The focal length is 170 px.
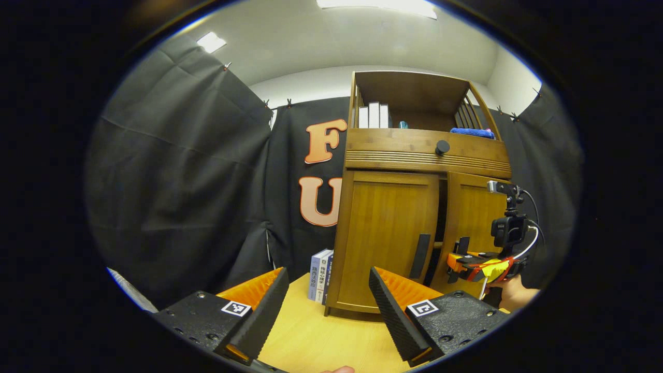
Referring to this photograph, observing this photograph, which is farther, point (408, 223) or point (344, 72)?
point (344, 72)

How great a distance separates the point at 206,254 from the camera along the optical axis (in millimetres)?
588

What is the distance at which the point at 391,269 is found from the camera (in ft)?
1.31

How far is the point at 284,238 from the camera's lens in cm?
103.2

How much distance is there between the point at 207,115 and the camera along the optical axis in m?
0.58

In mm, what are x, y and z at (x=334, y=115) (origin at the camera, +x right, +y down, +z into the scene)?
(26, -553, 1008)

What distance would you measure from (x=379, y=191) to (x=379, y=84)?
0.67 metres

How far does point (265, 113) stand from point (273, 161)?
0.47 meters

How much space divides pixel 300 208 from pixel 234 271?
2.074 feet

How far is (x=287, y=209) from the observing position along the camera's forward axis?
105.8cm

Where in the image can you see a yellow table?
(320, 336)

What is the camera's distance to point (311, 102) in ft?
3.68

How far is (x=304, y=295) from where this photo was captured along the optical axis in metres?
0.64

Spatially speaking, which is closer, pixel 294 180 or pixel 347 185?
pixel 347 185

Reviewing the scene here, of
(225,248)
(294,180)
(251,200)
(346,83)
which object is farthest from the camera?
(346,83)

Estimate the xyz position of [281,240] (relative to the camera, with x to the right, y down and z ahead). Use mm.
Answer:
(-328, 393, 1030)

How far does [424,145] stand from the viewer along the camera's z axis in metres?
0.42

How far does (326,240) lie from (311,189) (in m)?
0.35
